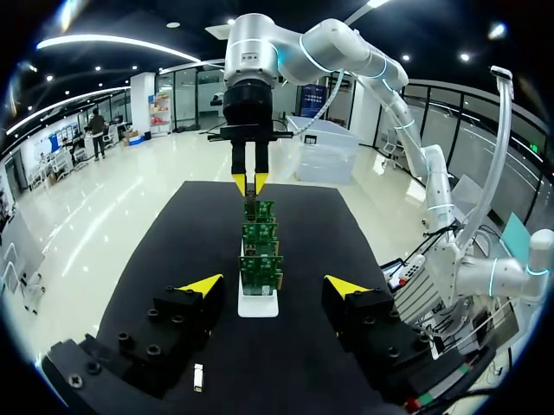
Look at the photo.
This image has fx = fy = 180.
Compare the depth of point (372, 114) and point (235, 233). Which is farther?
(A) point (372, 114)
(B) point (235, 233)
(A)
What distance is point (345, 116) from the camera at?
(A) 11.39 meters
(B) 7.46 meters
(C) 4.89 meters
(C)
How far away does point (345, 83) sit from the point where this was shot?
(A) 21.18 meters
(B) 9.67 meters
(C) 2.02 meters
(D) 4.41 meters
(D)
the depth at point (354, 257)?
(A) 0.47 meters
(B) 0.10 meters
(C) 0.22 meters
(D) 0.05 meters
(A)
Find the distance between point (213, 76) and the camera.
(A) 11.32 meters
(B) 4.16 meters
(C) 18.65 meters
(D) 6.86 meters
(B)
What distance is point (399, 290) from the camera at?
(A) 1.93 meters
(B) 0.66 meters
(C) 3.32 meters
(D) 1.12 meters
(B)
